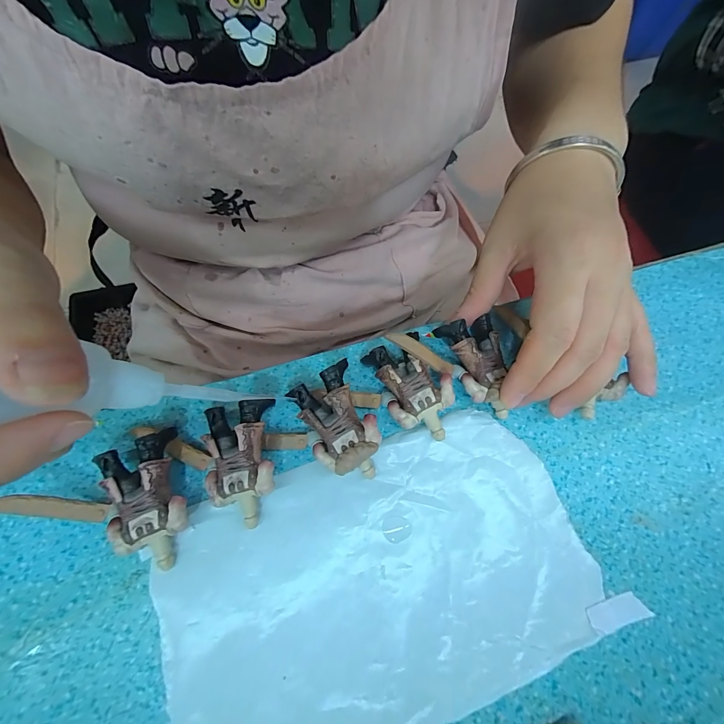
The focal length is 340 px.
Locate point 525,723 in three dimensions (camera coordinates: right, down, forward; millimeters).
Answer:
(69, 152, 142)

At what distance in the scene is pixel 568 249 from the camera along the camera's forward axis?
153 mm

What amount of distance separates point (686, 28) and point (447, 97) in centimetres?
62.1

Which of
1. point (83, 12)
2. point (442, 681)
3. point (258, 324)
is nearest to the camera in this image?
point (83, 12)

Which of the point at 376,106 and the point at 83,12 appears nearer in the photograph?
the point at 83,12

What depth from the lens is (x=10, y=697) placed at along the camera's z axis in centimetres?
13.6

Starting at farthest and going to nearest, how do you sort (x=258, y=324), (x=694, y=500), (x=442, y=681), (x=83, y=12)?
(x=258, y=324), (x=694, y=500), (x=442, y=681), (x=83, y=12)

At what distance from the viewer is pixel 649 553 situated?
16.9cm

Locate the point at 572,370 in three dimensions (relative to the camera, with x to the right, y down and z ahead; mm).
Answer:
(103, 4, 164)

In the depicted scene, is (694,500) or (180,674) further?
(694,500)

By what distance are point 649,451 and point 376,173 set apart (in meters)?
0.223

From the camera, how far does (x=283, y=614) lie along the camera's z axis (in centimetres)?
15.3

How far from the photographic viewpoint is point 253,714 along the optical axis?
0.452 ft

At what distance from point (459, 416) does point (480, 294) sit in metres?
0.072

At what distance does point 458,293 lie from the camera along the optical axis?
36.9 centimetres

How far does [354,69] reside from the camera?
0.151 metres

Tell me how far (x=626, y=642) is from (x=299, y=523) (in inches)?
6.30

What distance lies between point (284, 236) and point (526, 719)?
0.949 ft

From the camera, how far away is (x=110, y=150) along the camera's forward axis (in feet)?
0.526

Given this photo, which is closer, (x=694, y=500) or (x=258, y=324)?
(x=694, y=500)

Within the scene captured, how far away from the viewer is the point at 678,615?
159mm

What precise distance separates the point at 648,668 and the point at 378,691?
12.1 cm

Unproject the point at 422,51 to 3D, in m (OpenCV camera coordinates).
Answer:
(0.028, -0.144, 0.156)
